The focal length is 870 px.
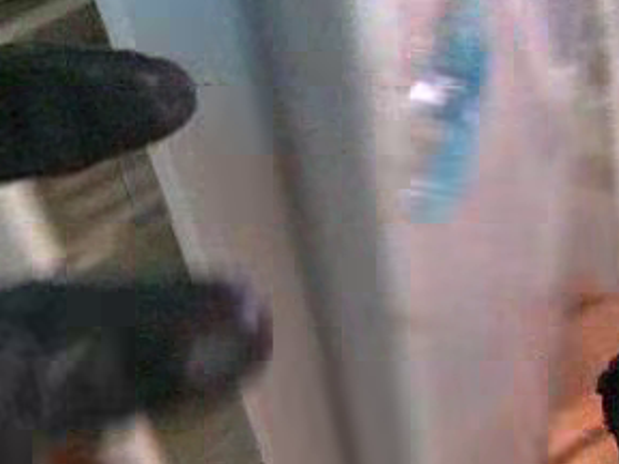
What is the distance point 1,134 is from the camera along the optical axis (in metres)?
0.179

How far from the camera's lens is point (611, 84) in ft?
2.825

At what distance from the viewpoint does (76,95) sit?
0.576ft

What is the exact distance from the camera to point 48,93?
0.175 m

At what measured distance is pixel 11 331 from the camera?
0.095 m
